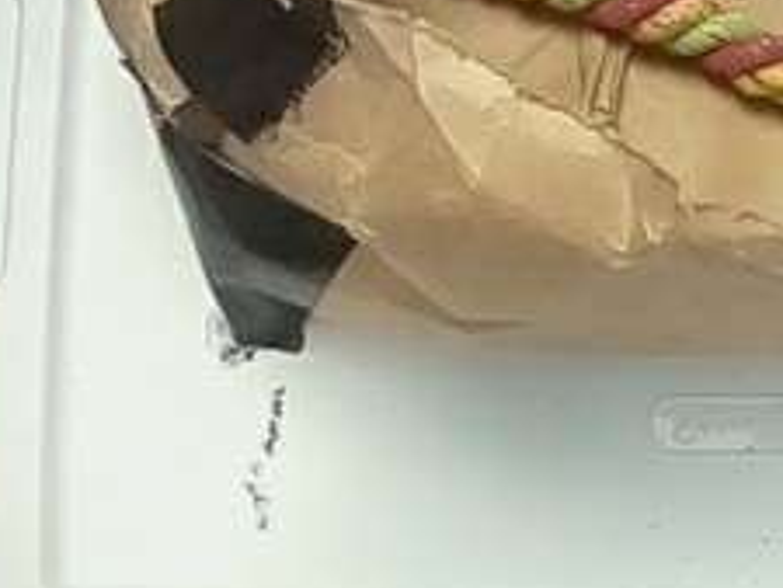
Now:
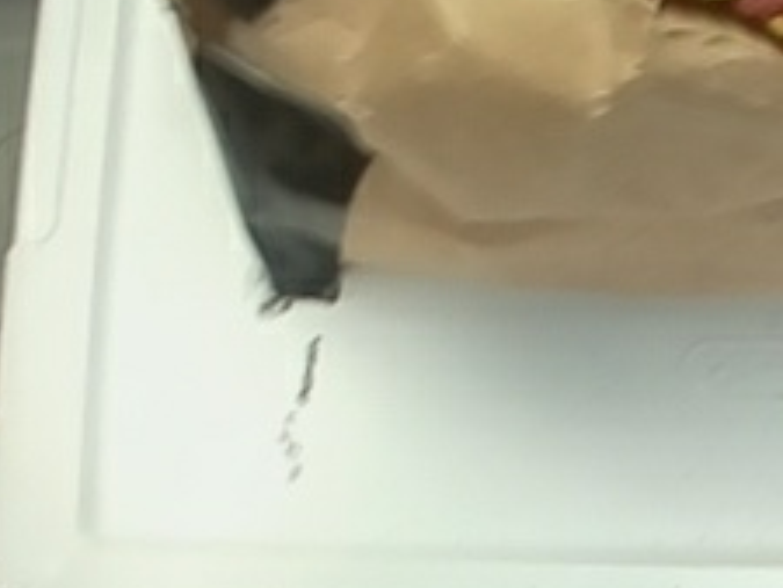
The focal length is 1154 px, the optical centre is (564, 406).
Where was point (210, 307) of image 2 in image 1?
[170, 355]
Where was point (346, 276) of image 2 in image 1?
[310, 328]
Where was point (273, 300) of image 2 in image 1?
[235, 350]
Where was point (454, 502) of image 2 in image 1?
[423, 555]
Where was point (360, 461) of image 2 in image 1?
[328, 514]
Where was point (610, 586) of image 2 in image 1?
out of view
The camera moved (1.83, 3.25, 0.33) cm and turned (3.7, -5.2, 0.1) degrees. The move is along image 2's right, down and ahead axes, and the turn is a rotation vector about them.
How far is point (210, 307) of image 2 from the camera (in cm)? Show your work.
Same point in image 1: (170, 355)
Lens distortion: small
Without the rotation = (170, 355) rotated by (-3.7, 5.2, -0.1) degrees = (284, 431)
Shift in y = 431 - 307 = 124 px
Pixels from centre = 431 - 406 = 25 px
Depth = (focal length · move down - pixels from centre · move ahead) / shift = (1154 · 3.25 - 25 · 0.33) / 124 = (3750.5 - 8.25) / 124 = 3742.25 / 124 = 30.2 cm
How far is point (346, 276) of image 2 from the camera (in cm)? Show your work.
Same point in image 1: (310, 328)
Lens distortion: small
Without the rotation = (310, 328) rotated by (-3.7, 5.2, -0.1) degrees = (418, 404)
Shift in y = 404 - 276 = 128 px
Pixels from centre = 404 - 406 = -2 px
Depth = (focal length · move down - pixels from centre · move ahead) / shift = (1154 · 3.25 - (-2) · 0.33) / 128 = (3750.5 - (-0.66)) / 128 = 3751.16 / 128 = 29.3 cm
